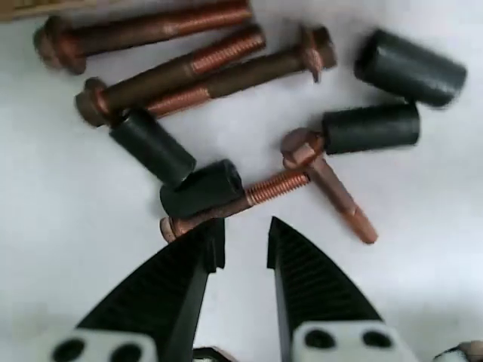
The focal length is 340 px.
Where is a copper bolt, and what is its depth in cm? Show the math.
Position in the image: (289, 180)
Edges: (162, 232), (302, 172)
Apparent size = sqrt((302 - 162)**2 + (232 - 172)**2) = 152 px
True size ~ 7.5 cm
Depth = focal length * true size / apparent size = 340 * 7.5 / 152 = 16.8 cm
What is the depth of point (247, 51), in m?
0.128
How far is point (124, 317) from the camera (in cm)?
8.2
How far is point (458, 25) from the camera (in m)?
0.127
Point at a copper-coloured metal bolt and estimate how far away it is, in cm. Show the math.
Position in the image: (99, 103)
Edges: (78, 108), (261, 48)
Apparent size = sqrt((261 - 78)**2 + (108 - 48)**2) = 193 px
True size ~ 7.5 cm
Depth = focal length * true size / apparent size = 340 * 7.5 / 193 = 13.2 cm
